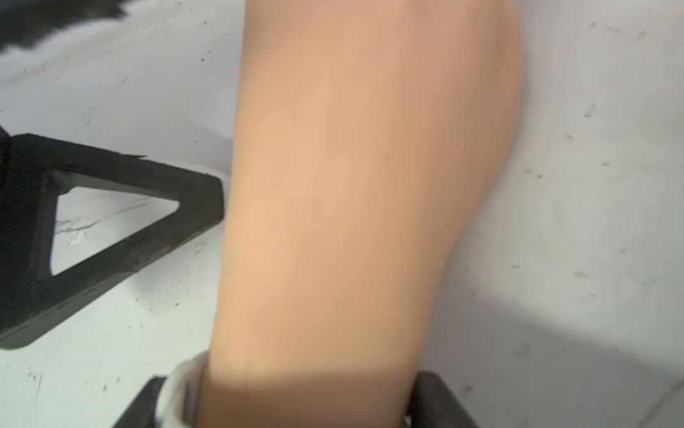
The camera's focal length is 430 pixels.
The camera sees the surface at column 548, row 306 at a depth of 12.1 cm.
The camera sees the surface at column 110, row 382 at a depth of 16.0 cm.
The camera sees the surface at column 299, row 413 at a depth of 8.9 cm.
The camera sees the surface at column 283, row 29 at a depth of 9.4 cm.
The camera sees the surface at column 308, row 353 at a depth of 9.1 cm.
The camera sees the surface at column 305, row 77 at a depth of 9.4 cm.
